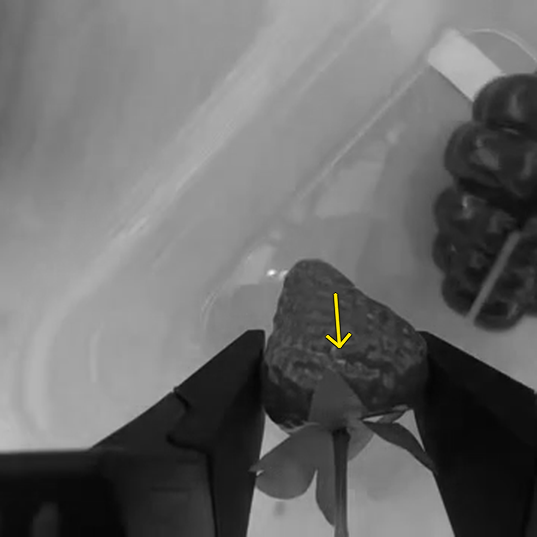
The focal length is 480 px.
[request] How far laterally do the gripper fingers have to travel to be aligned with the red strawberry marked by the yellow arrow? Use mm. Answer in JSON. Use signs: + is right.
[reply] {"right_mm": -3}
